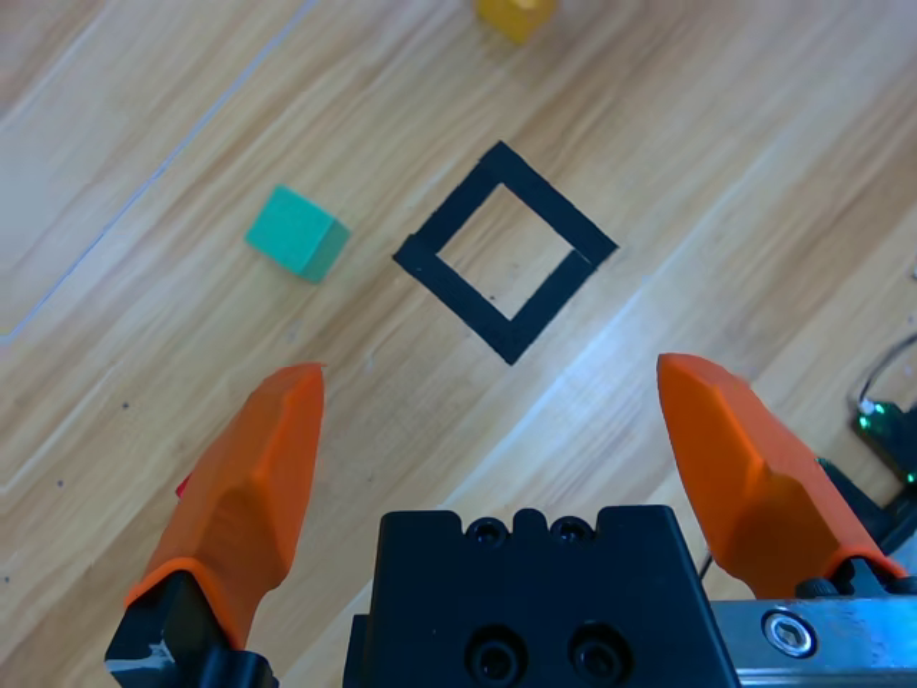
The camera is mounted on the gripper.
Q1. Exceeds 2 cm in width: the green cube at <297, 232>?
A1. yes

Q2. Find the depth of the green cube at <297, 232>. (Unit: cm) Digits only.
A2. 32.3

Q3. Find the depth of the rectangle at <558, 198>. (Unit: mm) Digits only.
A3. 358

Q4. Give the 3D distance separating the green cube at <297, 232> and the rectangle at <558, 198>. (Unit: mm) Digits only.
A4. 162

